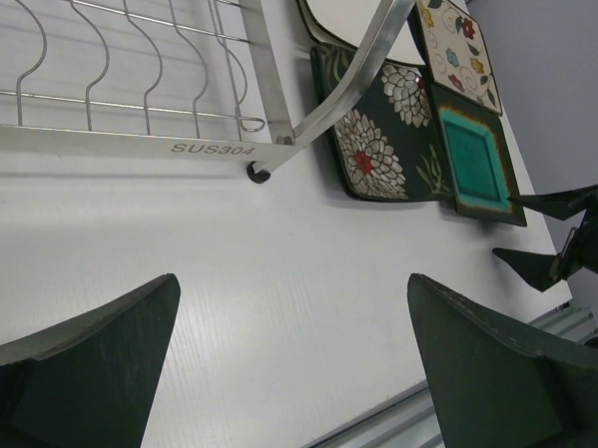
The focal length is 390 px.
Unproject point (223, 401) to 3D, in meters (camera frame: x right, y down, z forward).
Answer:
(-0.060, 0.140, 0.302)

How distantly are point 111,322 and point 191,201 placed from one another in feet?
0.815

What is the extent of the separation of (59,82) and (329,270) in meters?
0.286

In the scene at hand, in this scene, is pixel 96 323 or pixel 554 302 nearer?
pixel 96 323

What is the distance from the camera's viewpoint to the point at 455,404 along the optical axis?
104 millimetres

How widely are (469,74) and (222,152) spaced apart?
1.875ft

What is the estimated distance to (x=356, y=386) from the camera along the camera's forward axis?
38.1 cm

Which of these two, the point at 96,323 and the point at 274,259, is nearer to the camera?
the point at 96,323

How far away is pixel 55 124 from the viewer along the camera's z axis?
0.288 m

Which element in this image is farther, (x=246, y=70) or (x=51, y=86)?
(x=246, y=70)

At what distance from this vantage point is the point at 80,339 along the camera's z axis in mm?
83

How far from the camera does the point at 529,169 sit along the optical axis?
81.9 centimetres

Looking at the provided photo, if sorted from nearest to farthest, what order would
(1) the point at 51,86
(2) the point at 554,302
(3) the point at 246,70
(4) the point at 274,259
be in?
(1) the point at 51,86 < (4) the point at 274,259 < (3) the point at 246,70 < (2) the point at 554,302

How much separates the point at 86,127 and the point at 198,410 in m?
0.233

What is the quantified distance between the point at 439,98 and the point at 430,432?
45.8 centimetres

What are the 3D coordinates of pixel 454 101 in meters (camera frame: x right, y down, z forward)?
(0.248, -0.195, 0.628)

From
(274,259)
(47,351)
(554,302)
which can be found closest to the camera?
(47,351)

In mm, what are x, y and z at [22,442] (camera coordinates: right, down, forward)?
(-48, 38, 66)

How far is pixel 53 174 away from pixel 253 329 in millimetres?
195

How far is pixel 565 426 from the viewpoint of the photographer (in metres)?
0.062

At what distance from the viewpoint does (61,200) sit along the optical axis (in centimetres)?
27.6

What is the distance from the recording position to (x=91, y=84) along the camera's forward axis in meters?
0.310

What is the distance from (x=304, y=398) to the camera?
0.345 metres
